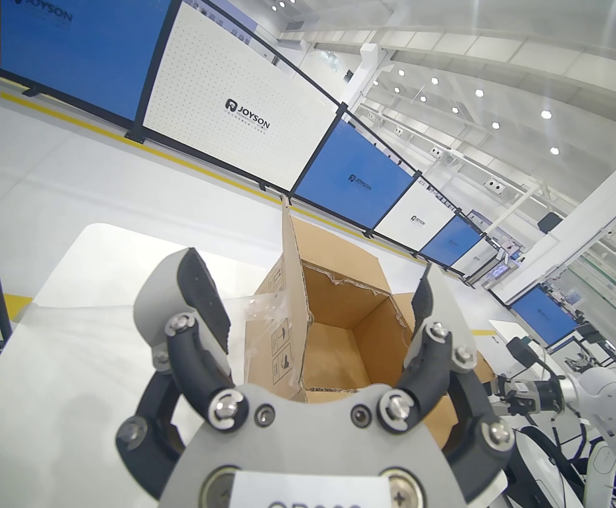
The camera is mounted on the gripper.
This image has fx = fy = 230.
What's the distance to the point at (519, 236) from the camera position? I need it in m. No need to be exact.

Approximately 6.54 metres

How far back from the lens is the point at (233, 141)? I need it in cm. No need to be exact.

Approximately 208 centimetres

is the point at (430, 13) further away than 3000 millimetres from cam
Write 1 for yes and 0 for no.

1

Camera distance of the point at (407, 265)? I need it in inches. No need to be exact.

Approximately 142 inches

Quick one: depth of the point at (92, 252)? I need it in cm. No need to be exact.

Approximately 38 centimetres

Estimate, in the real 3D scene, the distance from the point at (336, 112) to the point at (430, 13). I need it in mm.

Approximately 7499 millimetres

